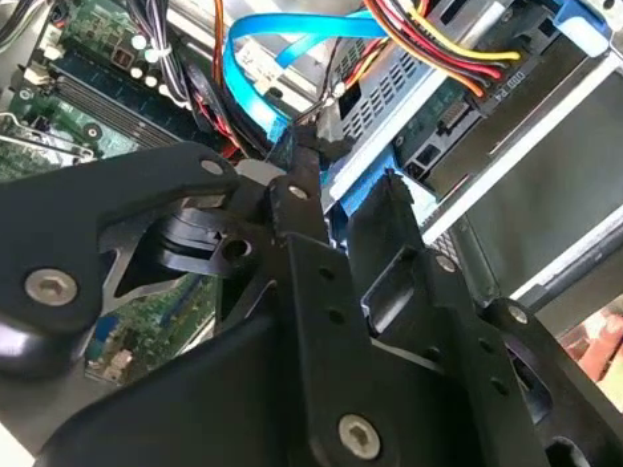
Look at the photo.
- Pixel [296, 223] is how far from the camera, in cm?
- 10.8 cm
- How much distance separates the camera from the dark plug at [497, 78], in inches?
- 6.4 in
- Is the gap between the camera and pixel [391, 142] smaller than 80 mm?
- Nope
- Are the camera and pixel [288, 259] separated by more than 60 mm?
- Yep
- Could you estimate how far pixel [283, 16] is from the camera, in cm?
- 19.7 cm
